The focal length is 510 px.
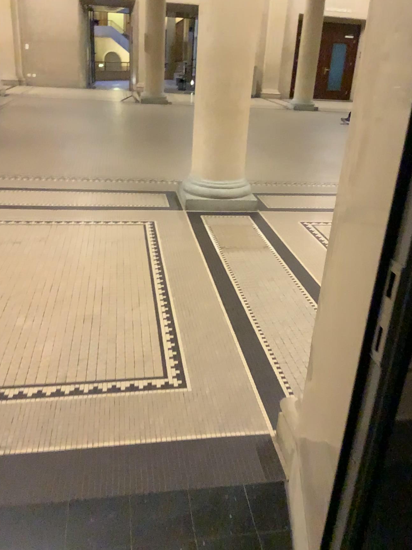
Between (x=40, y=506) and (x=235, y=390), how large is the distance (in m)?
0.95

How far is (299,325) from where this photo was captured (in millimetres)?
2925

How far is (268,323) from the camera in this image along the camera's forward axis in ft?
9.57

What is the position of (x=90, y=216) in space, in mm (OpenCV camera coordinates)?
(-1037, -526, 4548)

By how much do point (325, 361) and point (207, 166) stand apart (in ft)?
12.2

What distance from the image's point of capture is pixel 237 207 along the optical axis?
494 centimetres

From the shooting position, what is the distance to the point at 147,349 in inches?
102

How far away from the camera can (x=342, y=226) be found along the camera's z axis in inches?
48.1

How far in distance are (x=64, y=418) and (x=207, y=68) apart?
3.47 m

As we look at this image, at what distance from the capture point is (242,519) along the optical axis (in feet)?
5.51

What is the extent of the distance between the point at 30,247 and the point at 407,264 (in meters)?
3.42

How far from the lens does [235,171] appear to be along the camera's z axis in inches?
193

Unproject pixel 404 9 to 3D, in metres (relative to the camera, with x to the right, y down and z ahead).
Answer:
(0.35, -0.47, 0.89)

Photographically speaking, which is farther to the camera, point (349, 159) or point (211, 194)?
point (211, 194)

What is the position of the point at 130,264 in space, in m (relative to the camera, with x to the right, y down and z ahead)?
(-0.53, -0.08, 3.59)

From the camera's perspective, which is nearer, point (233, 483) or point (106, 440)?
point (233, 483)

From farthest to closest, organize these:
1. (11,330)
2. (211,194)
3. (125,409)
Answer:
(211,194) > (11,330) > (125,409)

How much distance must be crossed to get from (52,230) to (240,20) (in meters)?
2.42

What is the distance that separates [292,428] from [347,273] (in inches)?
36.9

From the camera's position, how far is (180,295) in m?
3.18

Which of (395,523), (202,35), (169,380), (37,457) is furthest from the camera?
(202,35)

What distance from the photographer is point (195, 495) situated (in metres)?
1.76

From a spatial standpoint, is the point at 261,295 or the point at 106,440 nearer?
the point at 106,440
